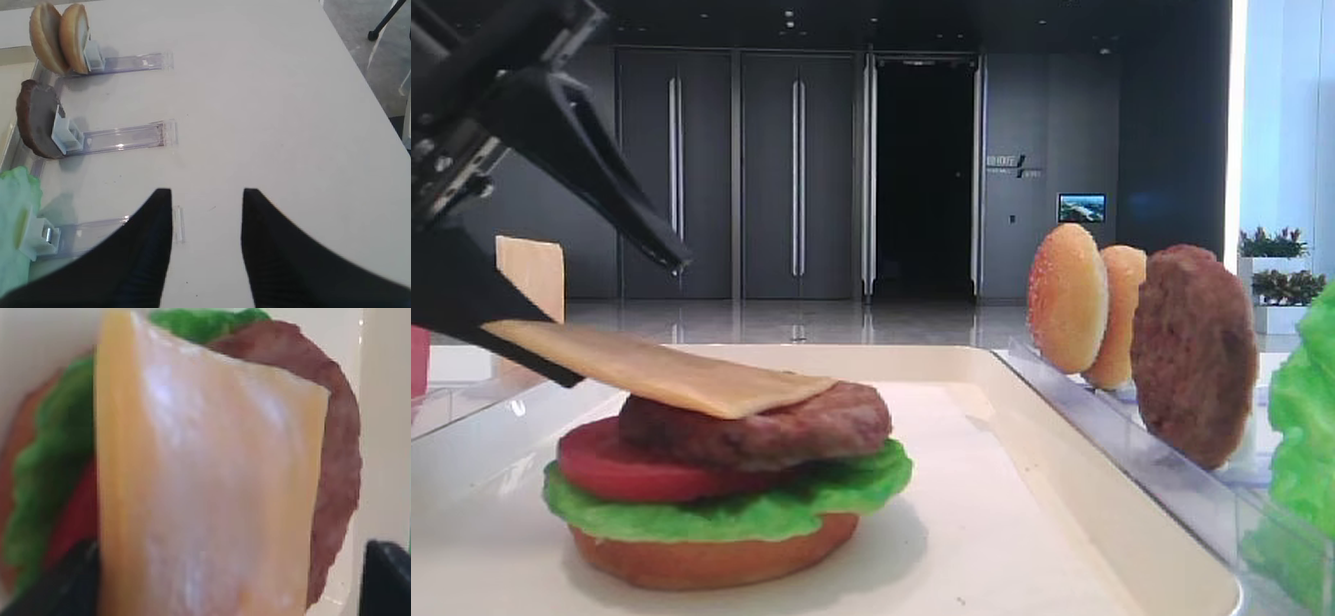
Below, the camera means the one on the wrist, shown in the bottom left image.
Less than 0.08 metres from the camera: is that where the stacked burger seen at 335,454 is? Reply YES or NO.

NO

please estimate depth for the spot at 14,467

Approximately 141 millimetres

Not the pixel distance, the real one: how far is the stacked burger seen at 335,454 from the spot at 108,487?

Approximately 93 millimetres

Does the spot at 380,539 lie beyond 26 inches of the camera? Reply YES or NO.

NO

